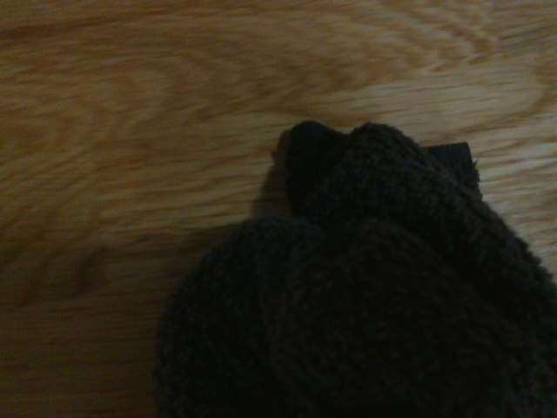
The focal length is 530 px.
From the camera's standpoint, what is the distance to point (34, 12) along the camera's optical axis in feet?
0.592

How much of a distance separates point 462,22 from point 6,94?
6.15 inches

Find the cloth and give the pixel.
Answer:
(374, 295)

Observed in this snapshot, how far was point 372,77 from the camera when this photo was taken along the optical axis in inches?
7.14

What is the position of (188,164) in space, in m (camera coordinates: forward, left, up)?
(0.175, 0.030, 0.013)

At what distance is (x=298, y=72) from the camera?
0.593 ft

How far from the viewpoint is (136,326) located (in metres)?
0.168

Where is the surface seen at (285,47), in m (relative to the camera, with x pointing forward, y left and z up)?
(0.182, -0.002, 0.054)

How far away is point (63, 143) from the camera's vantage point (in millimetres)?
174

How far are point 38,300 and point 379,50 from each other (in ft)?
0.455

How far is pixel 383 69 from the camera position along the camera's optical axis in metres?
0.182

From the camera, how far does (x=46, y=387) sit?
6.47 inches

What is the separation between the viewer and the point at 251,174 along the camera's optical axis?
0.175 m

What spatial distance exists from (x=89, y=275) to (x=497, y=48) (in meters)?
0.157

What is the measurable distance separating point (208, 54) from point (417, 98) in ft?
0.239
